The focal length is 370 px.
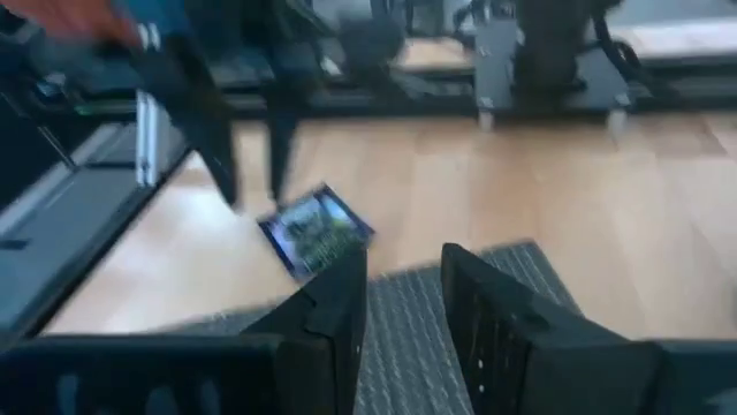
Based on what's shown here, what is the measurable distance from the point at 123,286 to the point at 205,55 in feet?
0.604

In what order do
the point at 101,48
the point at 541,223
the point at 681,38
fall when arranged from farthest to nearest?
the point at 681,38 → the point at 541,223 → the point at 101,48

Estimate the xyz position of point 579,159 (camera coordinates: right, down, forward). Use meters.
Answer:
(0.169, -0.039, 0.298)

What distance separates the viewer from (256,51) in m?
0.195

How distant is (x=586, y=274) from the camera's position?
0.226m

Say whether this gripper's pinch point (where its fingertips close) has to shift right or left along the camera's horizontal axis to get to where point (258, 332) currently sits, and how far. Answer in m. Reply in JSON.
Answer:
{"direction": "left", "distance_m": 0.028}

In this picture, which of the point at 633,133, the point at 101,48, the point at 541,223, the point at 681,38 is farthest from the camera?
the point at 681,38

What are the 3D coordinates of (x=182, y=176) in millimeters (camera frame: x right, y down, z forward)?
(-181, -30, 364)

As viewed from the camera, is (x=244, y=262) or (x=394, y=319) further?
(x=244, y=262)

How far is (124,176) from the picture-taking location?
0.370 meters

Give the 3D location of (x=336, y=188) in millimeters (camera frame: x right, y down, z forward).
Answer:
(-26, -17, 317)

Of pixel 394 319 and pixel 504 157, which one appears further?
pixel 504 157

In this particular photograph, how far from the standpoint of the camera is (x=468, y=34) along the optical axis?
44.1 cm

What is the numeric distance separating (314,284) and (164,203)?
311 mm

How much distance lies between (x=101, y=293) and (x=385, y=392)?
0.722 ft

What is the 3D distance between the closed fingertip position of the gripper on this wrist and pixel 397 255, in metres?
0.149

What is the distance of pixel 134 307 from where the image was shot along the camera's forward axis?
10.18 inches

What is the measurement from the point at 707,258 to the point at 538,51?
0.633ft

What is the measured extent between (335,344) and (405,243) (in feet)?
0.668

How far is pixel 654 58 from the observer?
32.8 centimetres

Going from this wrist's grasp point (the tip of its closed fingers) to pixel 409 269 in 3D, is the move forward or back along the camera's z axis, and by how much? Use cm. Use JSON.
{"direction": "forward", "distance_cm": 13.9}

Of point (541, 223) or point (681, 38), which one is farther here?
point (681, 38)

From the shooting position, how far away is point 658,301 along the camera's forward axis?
208 millimetres

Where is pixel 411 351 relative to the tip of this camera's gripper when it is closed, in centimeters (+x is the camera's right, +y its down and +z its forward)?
(1.4, 6.1, 10.0)

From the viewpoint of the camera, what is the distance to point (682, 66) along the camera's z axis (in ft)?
1.046

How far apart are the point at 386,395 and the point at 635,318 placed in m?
0.142

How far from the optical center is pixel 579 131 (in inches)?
12.69
